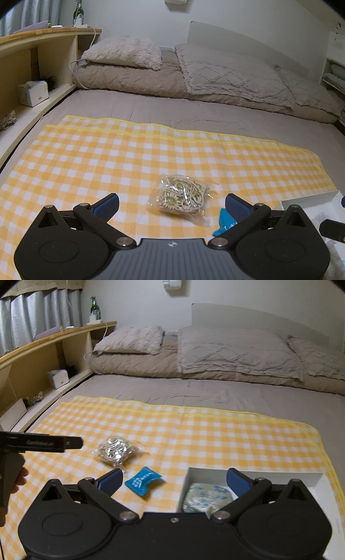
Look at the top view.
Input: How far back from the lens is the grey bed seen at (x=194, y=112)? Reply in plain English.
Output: The grey bed seen at (x=194, y=112) appears at a camera distance of 59.1 cm.
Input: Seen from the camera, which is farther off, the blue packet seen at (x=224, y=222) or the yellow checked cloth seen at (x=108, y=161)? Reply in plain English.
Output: When the blue packet seen at (x=224, y=222) and the yellow checked cloth seen at (x=108, y=161) are compared by camera distance, the farther is the yellow checked cloth.
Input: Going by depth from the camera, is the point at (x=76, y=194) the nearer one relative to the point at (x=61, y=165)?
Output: yes
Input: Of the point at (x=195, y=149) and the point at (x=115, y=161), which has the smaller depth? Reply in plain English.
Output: Measured from the camera, the closer of the point at (x=195, y=149) and the point at (x=115, y=161) is the point at (x=115, y=161).
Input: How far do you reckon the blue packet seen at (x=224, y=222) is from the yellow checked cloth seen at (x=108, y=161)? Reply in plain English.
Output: The distance separating the blue packet seen at (x=224, y=222) and the yellow checked cloth seen at (x=108, y=161) is roughly 26.3 cm.
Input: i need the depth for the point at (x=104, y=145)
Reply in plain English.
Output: The point at (x=104, y=145) appears at a camera distance of 36.5 cm.
